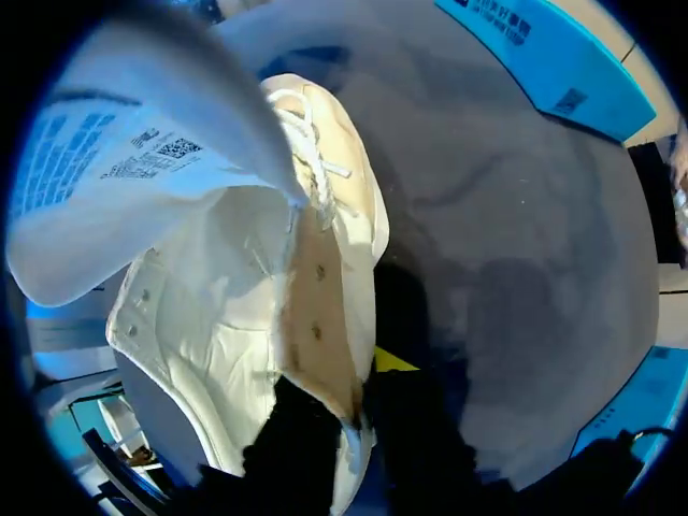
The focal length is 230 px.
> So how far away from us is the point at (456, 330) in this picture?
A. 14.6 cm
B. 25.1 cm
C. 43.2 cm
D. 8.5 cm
A.
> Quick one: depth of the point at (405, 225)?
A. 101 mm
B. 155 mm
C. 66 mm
B.
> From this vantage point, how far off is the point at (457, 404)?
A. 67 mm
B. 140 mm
B.
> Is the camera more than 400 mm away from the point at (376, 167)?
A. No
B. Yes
A.
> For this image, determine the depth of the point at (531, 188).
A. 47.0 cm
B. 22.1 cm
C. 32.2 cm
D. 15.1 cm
D.
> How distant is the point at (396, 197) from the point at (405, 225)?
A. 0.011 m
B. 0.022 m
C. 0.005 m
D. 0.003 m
B.
